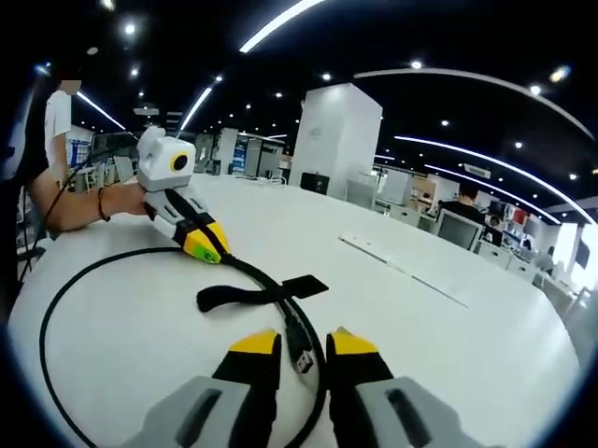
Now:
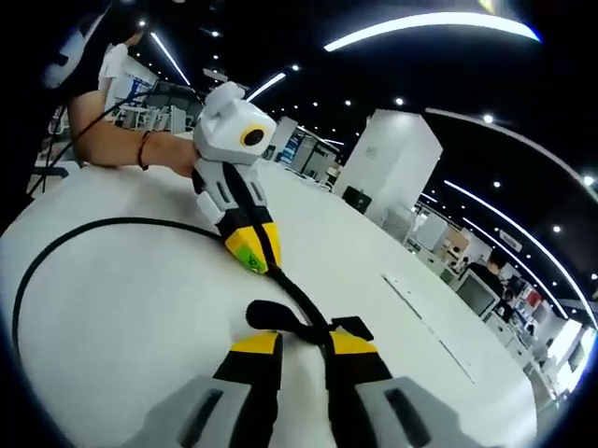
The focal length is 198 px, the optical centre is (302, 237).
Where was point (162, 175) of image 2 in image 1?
[123, 219]
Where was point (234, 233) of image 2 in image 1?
[186, 238]
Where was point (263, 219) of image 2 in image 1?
[207, 221]
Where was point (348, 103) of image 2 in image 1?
[278, 95]
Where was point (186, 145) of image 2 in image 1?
[133, 187]
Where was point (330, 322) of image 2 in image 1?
[284, 285]
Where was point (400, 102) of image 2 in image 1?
[328, 77]
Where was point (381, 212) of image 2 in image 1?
[342, 186]
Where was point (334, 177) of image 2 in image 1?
[288, 169]
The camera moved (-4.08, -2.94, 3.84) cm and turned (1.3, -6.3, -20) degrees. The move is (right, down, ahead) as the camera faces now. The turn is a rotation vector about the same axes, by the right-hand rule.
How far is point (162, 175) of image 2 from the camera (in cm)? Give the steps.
Same point in image 1: (123, 219)
Lens distortion: too large to triangulate
Depth ≈ 27.0 cm
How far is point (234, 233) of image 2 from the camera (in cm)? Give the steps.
Same point in image 1: (186, 238)
Lens distortion: too large to triangulate
Depth ≈ 17.1 cm
